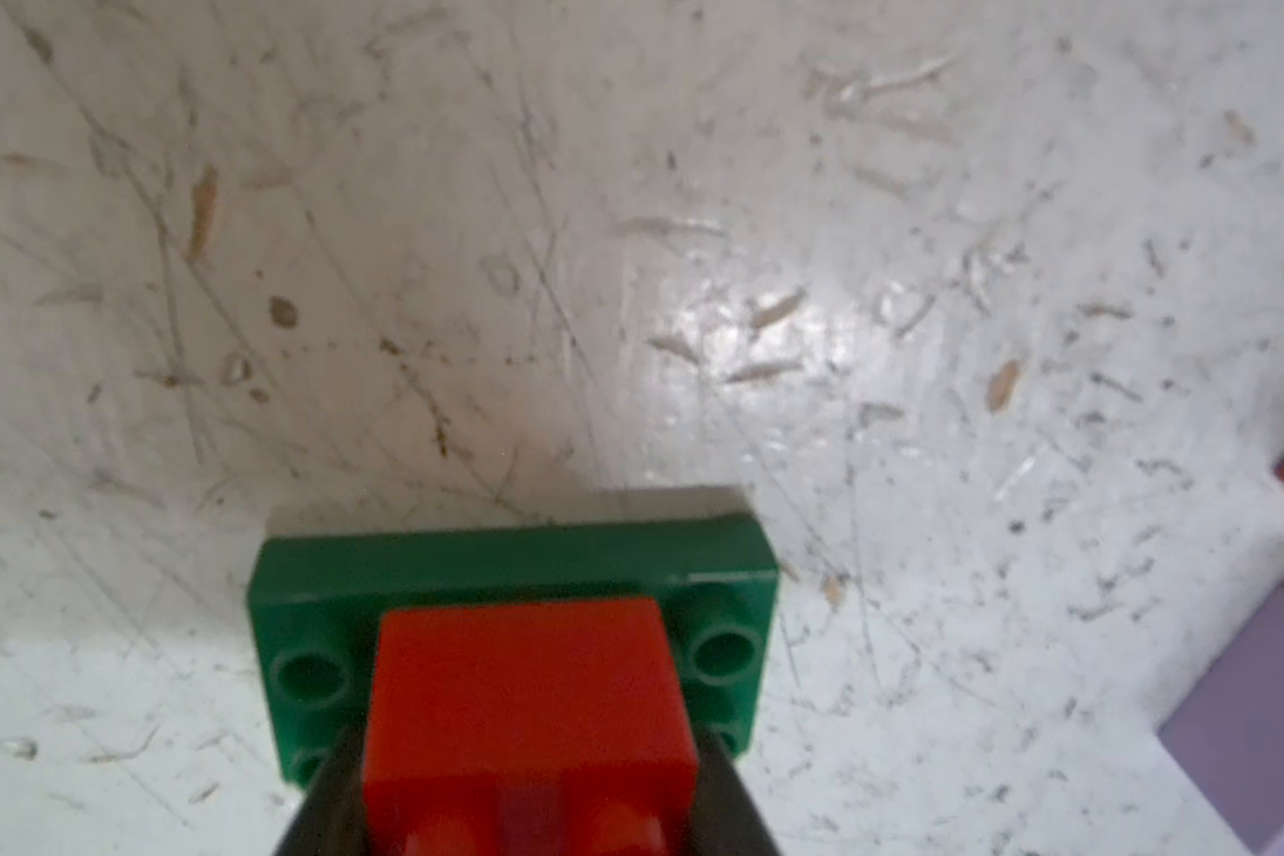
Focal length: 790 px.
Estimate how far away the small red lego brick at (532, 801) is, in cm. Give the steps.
Physical size ~ 3.1 cm
Edges: (367, 809), (692, 794)
Size in pixels = sqrt((692 - 367)**2 + (809 - 794)**2) = 325 px
Distance from the camera = focal length * physical size / size in pixels = 790 * 3.1 / 325 = 7.5 cm
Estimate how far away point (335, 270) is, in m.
0.083
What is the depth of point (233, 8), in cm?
7.2
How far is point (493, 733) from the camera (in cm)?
7.5
